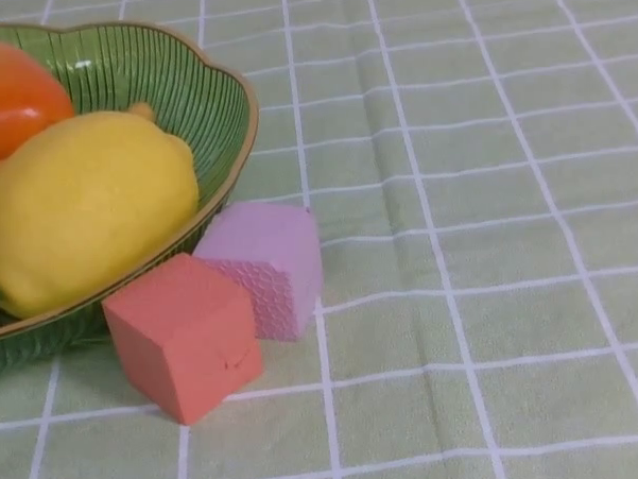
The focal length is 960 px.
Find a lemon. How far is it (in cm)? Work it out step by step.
Position in the image: (88, 203)
Opposite edges: (39, 132), (119, 279)
Size in pixels = √((119 − 39)² + (279 − 132)²) = 167 px
True size ≈ 5.8 cm
Distance from the camera = focal length × true size ÷ size in pixels = 960 × 5.8 ÷ 167 = 33.3 cm
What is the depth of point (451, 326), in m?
0.331
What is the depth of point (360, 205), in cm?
39.2
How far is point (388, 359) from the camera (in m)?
0.323
